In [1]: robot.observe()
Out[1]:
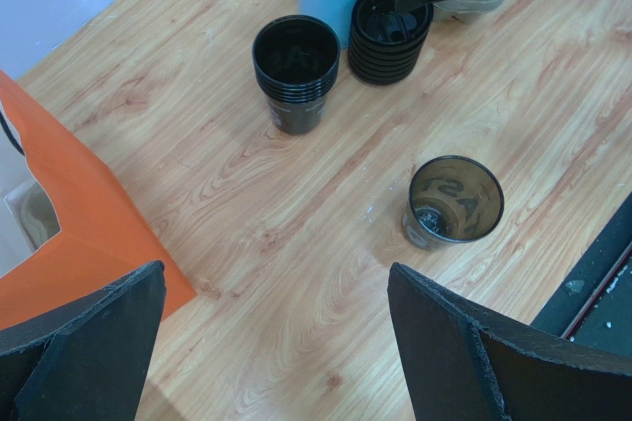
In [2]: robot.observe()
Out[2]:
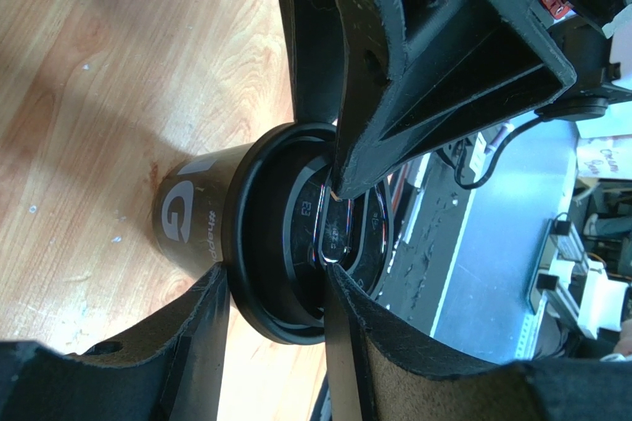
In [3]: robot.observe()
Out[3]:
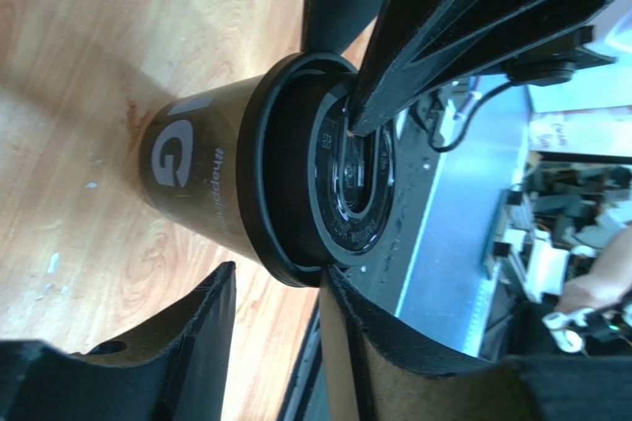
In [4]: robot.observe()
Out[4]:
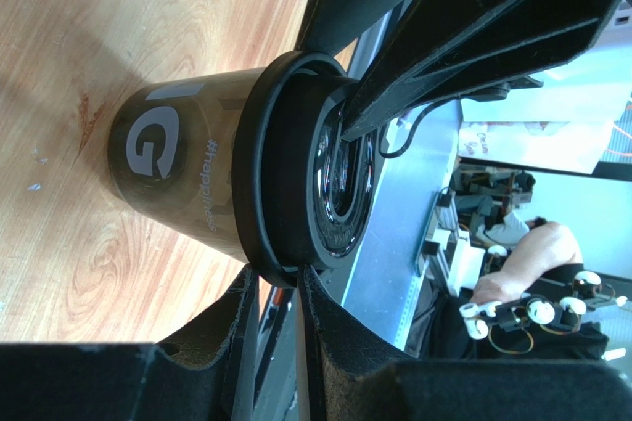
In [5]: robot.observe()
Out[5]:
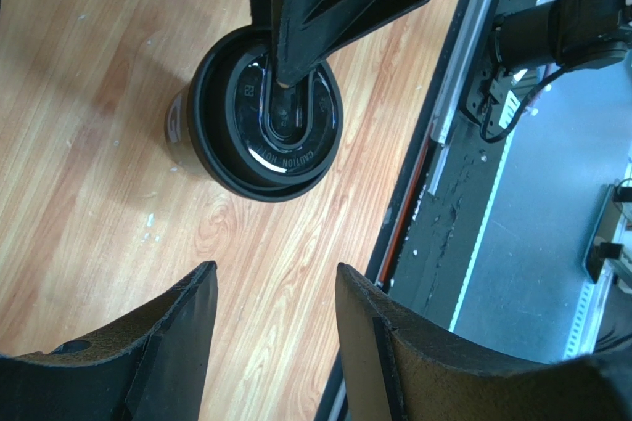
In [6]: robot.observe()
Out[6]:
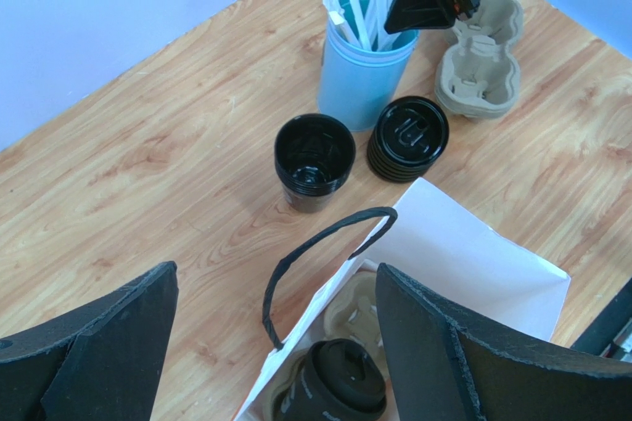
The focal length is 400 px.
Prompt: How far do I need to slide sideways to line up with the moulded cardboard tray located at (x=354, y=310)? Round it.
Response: right by 9 cm

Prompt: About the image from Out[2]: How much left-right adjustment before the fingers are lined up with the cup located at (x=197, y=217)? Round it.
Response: left by 3 cm

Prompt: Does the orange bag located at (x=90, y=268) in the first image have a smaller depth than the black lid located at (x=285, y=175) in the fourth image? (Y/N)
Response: N

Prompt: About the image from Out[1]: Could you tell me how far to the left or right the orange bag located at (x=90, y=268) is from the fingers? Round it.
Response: left by 11 cm

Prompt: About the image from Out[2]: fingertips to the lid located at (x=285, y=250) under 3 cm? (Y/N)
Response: Y

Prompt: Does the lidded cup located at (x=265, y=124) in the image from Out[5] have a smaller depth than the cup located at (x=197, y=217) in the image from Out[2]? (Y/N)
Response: N

